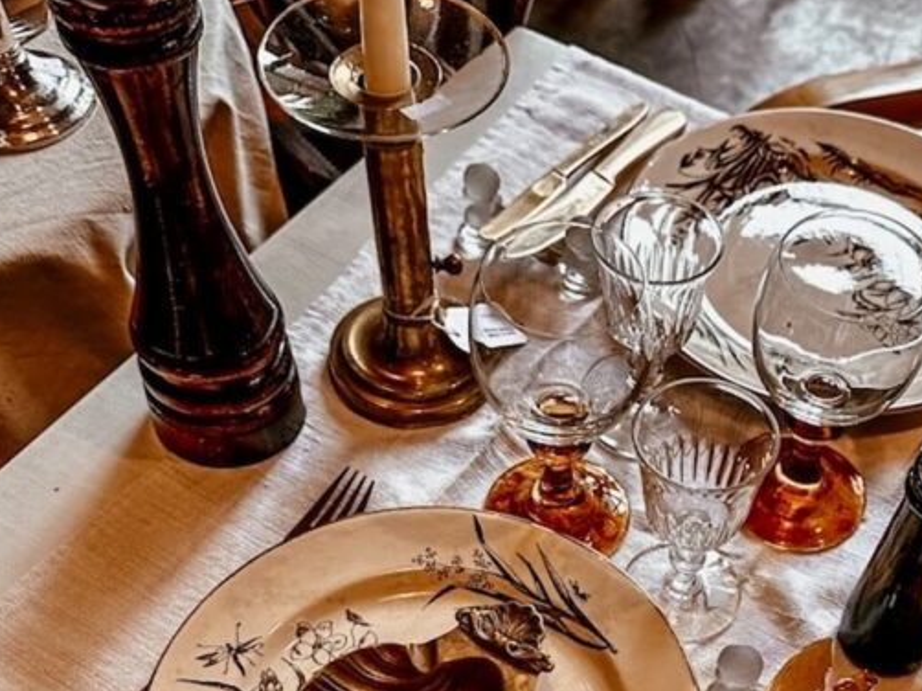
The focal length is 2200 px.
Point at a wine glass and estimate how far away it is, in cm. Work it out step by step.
Pixel: (836, 359)
Opposite edges: (792, 552), (867, 215)
Apparent size = √((867 - 792)² + (552 - 215)²) = 345 px
Real size ≈ 16.9 cm
Depth = focal length · real size / apparent size = 2200 · 16.9 / 345 = 107.8 cm
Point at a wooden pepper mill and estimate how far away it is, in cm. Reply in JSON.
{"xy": [147, 92], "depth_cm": 94.8}
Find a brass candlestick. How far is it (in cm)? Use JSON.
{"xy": [392, 138], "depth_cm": 98.3}
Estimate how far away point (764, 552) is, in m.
1.07
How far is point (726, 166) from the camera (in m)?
1.19
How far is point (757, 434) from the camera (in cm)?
104.0
